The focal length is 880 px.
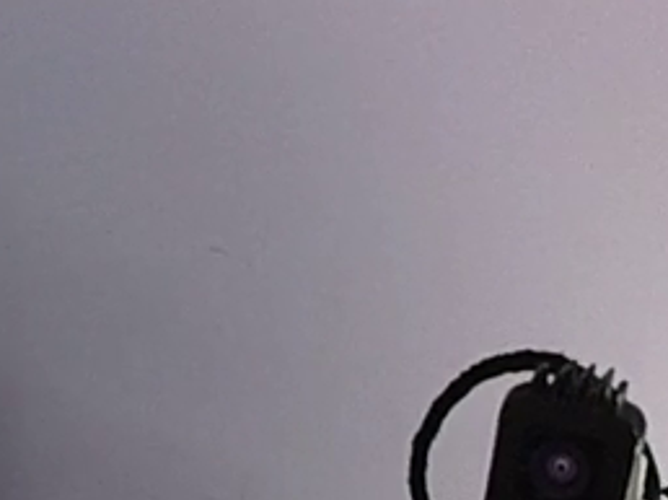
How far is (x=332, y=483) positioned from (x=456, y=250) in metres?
0.20

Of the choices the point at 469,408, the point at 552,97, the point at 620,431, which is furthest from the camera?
the point at 552,97

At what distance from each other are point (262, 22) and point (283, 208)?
0.16 meters

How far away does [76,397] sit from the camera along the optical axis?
64.3cm

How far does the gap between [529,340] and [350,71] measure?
25.3 centimetres

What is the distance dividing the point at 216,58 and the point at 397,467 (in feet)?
1.15

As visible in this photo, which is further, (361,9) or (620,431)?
(361,9)

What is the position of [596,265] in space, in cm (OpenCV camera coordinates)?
(20.7, 1.2, 67.7)

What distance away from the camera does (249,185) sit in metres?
0.68

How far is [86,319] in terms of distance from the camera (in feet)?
2.15

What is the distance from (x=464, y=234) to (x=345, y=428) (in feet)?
0.57

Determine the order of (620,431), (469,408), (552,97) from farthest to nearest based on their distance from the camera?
1. (552,97)
2. (469,408)
3. (620,431)

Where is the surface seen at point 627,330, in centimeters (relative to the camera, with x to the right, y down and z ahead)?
(23.1, 6.2, 66.8)

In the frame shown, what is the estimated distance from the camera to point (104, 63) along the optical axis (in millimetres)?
692

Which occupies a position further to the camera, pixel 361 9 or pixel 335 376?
pixel 361 9

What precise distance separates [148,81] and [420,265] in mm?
260

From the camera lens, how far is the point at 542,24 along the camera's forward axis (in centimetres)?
71.0

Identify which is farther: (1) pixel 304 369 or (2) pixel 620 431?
(1) pixel 304 369

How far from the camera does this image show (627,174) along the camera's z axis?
69.1cm

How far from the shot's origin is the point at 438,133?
0.69 metres

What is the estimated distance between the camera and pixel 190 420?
64.4 centimetres

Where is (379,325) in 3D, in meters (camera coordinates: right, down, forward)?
(0.034, 0.056, 0.662)

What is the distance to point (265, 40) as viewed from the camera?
2.294 ft
